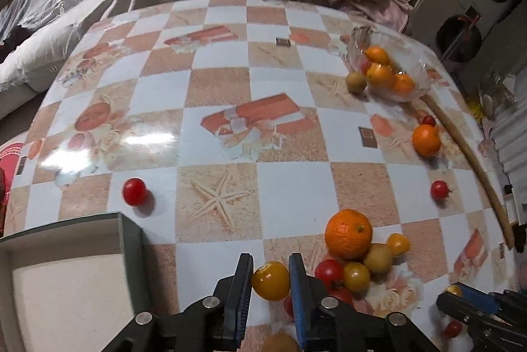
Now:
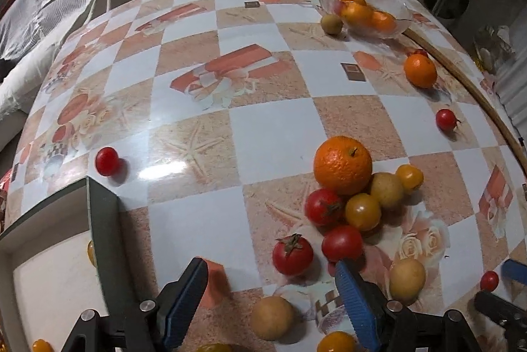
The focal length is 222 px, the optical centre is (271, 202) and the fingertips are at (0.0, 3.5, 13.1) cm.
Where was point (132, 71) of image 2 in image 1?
[160, 93]
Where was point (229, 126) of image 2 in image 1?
[255, 181]
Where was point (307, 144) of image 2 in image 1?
[320, 206]
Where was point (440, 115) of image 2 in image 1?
[435, 186]
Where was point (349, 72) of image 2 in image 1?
[364, 137]
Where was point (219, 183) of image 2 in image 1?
[244, 234]
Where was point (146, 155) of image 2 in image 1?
[174, 193]
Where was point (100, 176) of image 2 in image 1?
[126, 205]
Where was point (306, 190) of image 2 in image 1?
[315, 249]
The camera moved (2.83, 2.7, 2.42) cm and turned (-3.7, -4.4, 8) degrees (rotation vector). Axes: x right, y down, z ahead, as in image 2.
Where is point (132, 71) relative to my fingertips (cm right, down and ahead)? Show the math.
In image 1: (160, 93)
Lens distortion: too large to triangulate
Estimated depth ≈ 16.8 cm
Right of the camera ≈ -14.4 cm
Down from the camera ≈ -13.7 cm
Offset = (right, down, depth) - fingertips = (-14.4, -13.7, 16.8) - (0.0, 3.5, 13.1) = (-14.4, -17.2, 3.7) cm
Between the fingers? no
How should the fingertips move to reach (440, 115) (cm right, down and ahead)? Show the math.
In image 1: (435, 186)
Lens distortion: too large to triangulate
Estimated depth ≈ 15.2 cm
Right of the camera ≈ 15.9 cm
Down from the camera ≈ -8.2 cm
Offset = (right, down, depth) - fingertips = (15.9, -8.2, 15.2) - (0.0, 3.5, 13.1) = (15.9, -11.7, 2.1) cm
Between the fingers? no
